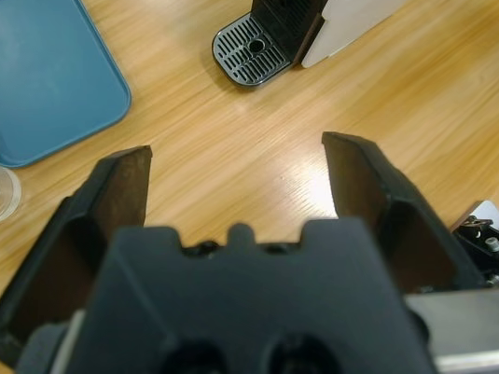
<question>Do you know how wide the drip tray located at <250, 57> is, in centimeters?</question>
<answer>I'd say 7.2 centimeters.</answer>
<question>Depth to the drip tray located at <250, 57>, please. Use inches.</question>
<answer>I'd say 13.4 inches.</answer>
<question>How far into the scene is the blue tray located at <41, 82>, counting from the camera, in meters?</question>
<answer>0.331 meters, roughly.</answer>
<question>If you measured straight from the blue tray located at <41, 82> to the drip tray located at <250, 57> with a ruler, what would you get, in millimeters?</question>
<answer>Around 254 millimeters, point to point.</answer>
